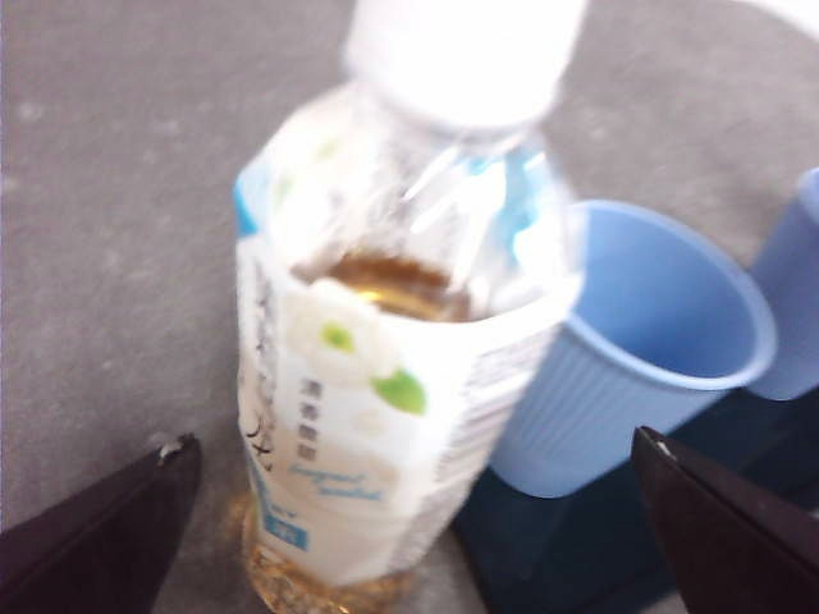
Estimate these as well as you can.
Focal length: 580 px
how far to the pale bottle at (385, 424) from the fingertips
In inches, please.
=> 0.8 inches.
